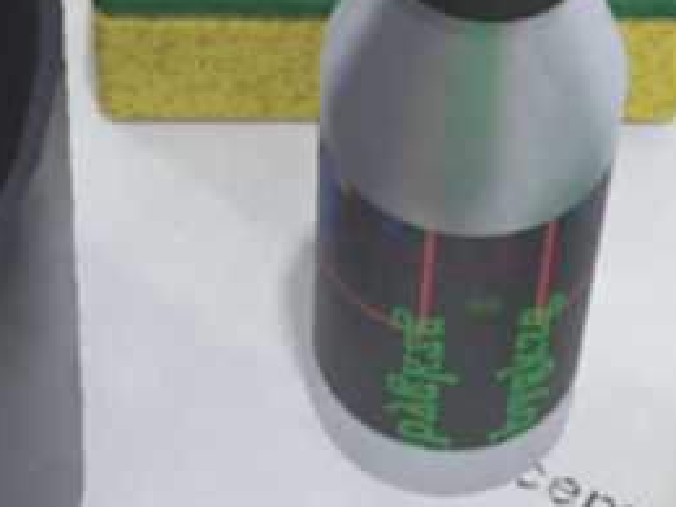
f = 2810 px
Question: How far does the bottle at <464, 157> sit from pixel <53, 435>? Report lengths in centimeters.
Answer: Roughly 7.8 centimeters.

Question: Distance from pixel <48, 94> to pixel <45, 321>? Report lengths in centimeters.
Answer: About 3.8 centimeters apart.

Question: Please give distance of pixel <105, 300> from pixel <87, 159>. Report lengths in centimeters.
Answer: About 3.1 centimeters, straight-line.

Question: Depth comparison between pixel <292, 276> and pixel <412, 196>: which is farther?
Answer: Farther: pixel <292, 276>

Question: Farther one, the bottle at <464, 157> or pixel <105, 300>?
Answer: Probably pixel <105, 300>.

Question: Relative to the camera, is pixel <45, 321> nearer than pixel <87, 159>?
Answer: yes

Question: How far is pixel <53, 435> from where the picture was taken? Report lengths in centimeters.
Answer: Roughly 43.0 centimeters.

